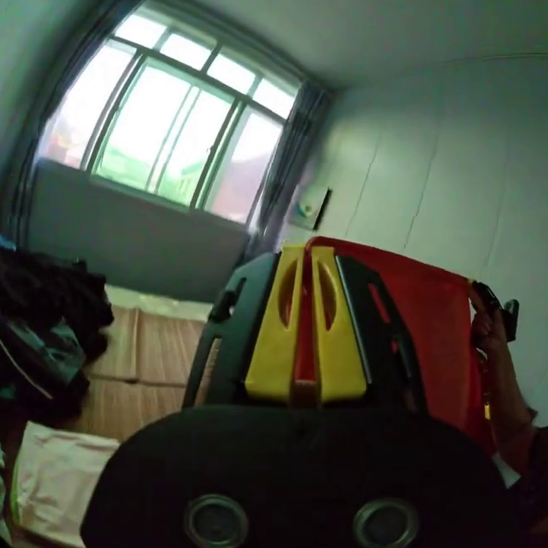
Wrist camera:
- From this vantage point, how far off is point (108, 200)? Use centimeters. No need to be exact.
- around 203 centimeters
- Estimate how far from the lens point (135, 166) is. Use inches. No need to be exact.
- around 83 inches
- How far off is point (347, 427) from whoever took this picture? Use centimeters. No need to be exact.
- around 5 centimeters
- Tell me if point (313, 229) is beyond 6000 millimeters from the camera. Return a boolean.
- false
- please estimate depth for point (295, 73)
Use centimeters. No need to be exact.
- around 222 centimeters
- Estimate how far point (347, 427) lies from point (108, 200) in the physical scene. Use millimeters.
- around 2735 millimeters
